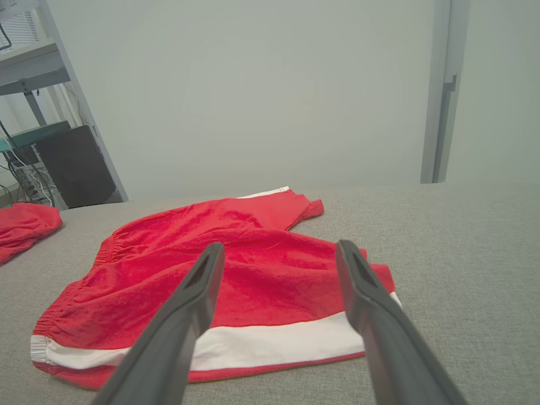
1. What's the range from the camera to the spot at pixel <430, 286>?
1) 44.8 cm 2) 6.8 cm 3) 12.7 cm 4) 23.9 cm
4)
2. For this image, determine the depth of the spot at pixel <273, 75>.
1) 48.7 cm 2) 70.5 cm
2)
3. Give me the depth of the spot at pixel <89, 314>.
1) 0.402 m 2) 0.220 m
2)
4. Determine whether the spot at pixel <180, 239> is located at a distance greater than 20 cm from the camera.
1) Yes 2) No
1)
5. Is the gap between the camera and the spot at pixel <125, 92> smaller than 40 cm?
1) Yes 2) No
2)
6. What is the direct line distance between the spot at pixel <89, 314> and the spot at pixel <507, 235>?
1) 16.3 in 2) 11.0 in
1)
